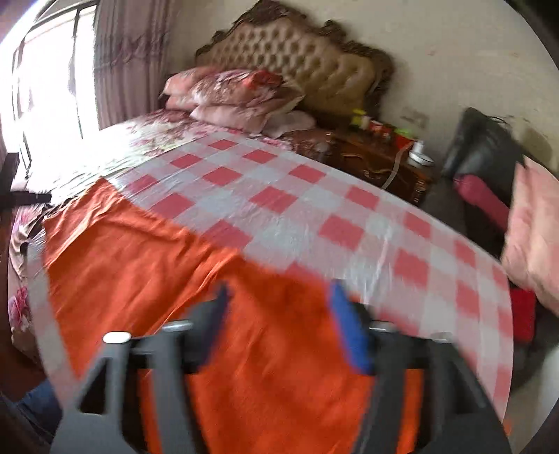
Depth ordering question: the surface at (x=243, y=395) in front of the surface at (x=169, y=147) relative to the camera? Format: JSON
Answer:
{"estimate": true}
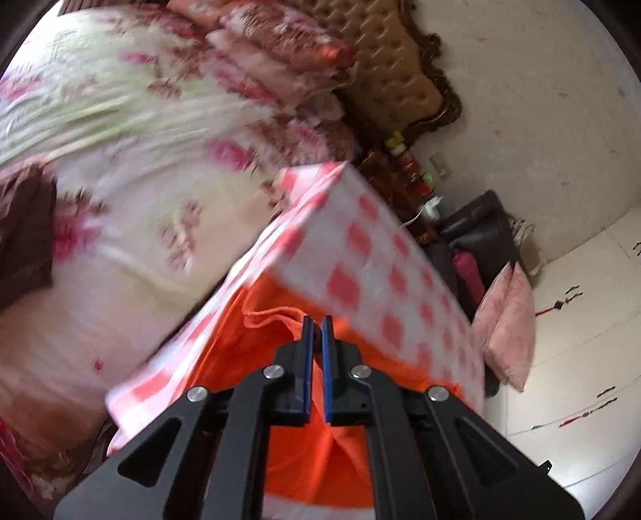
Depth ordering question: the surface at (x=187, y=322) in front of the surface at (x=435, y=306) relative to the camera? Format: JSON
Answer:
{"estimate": true}
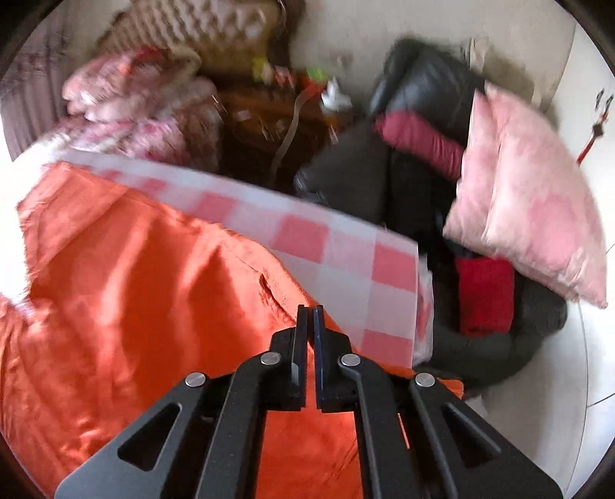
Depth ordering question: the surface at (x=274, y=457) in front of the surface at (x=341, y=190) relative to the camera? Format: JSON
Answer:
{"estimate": true}
